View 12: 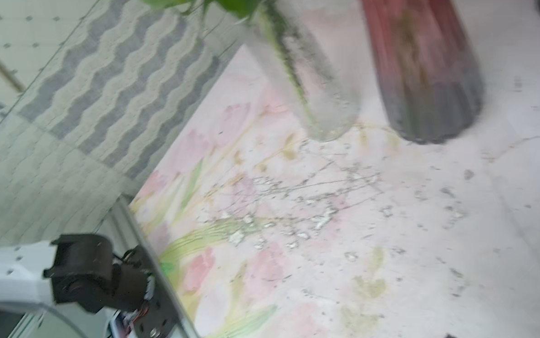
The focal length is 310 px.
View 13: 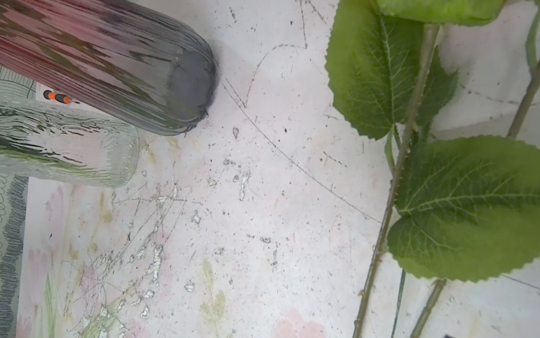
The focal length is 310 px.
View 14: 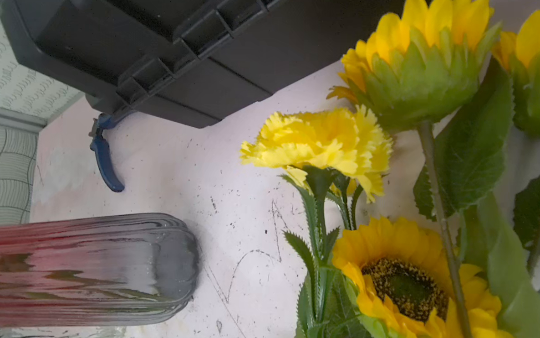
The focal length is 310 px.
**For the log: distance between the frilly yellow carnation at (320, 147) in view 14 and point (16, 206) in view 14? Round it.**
83 cm

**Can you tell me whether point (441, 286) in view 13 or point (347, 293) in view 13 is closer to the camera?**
Point (441, 286) in view 13

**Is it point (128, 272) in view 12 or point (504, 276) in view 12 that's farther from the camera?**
Point (128, 272) in view 12

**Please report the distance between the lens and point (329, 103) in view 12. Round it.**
41 cm

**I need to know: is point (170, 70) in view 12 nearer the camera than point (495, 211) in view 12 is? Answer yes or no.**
No

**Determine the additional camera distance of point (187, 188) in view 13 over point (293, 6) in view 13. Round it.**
6 cm

